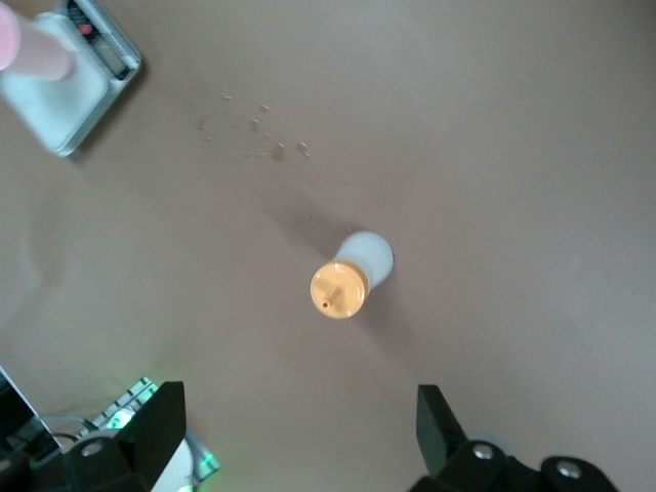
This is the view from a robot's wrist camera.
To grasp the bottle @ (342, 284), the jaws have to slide right.
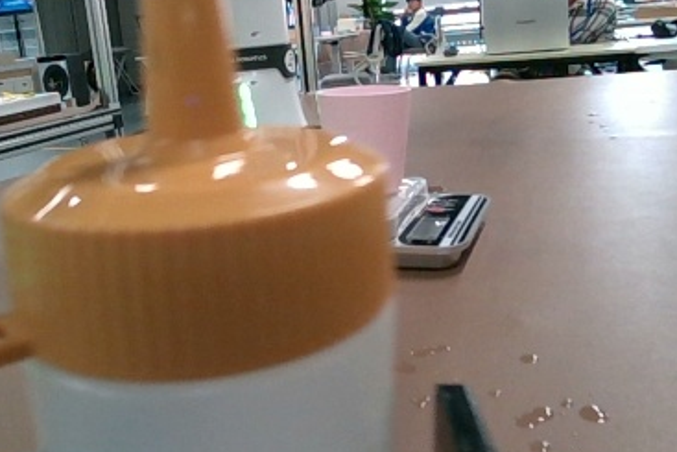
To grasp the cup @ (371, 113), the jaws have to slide right.
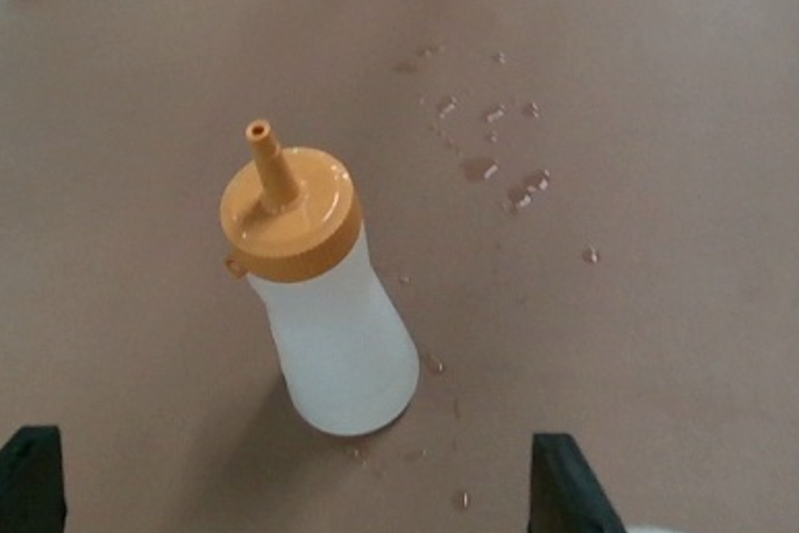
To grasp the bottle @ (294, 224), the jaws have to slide left.
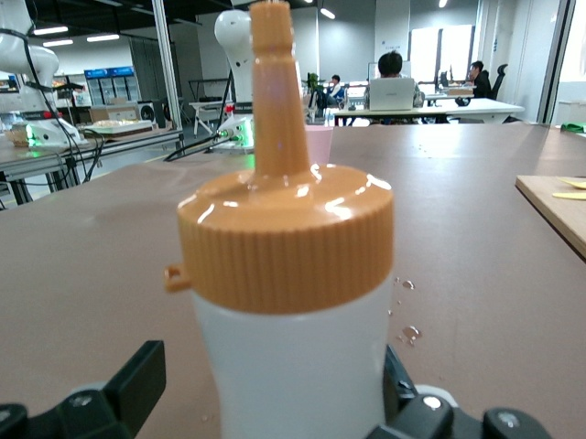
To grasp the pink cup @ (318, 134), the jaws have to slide right.
